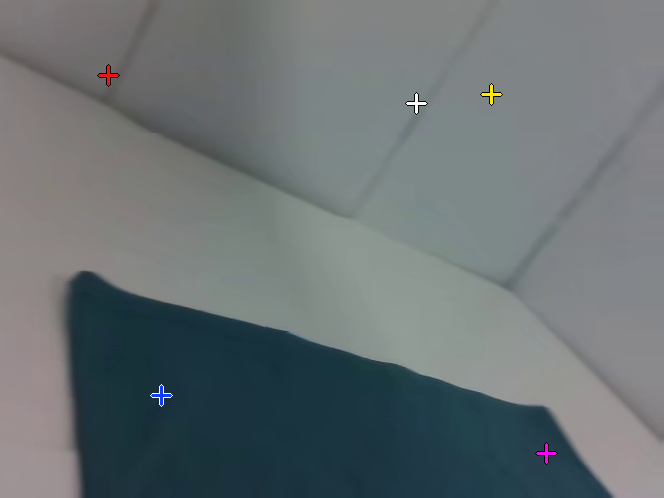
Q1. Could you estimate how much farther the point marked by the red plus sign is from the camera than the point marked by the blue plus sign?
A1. 0.413 m.

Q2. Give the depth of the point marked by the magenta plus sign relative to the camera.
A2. 0.616 m.

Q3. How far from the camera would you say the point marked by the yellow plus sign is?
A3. 0.960 m.

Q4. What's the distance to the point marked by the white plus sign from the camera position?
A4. 0.931 m.

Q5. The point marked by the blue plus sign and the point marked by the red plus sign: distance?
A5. 0.542 m.

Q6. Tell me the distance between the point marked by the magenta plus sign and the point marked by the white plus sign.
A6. 0.527 m.

